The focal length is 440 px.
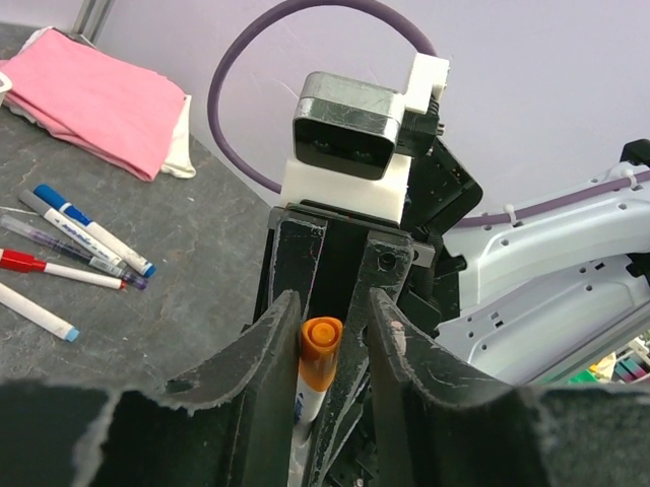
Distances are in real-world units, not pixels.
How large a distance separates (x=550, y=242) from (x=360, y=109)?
228mm

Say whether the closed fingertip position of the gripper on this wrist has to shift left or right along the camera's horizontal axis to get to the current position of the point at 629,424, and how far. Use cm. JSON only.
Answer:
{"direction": "right", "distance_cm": 1.9}

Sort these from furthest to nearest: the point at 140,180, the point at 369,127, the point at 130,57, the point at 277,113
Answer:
the point at 130,57
the point at 277,113
the point at 140,180
the point at 369,127

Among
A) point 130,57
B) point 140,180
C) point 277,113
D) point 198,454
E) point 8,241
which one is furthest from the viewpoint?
point 130,57

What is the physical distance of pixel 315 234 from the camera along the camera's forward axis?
7.40 inches

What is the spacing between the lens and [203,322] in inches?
19.07

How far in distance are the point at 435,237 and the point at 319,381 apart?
0.579ft

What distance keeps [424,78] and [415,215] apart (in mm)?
109

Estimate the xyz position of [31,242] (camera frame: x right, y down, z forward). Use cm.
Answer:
(-27.7, 0.0, 42.1)

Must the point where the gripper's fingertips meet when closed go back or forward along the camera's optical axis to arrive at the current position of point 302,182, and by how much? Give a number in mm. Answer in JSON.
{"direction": "forward", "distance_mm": 56}

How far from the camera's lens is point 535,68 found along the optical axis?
0.61 m

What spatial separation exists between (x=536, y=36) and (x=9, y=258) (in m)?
0.68

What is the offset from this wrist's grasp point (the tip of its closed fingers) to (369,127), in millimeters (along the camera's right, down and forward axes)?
(14, -64, 19)

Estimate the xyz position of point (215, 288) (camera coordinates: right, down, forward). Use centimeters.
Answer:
(-13.2, 5.5, 53.5)

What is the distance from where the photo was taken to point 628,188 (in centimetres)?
32.9

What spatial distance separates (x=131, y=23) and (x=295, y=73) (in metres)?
0.32

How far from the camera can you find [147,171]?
58.3 centimetres

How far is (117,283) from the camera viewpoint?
1.439 ft

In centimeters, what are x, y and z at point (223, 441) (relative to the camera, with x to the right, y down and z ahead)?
(-1.1, 2.3, 5.0)

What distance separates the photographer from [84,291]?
419 millimetres

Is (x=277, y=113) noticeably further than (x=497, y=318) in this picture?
Yes

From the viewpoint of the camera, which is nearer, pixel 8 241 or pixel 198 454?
pixel 198 454

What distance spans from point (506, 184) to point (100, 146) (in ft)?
1.90

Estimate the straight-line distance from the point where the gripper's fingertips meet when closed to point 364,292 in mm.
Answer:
42

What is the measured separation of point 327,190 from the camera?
20.6cm

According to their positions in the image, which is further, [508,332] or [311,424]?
[508,332]

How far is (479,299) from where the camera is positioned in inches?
13.21
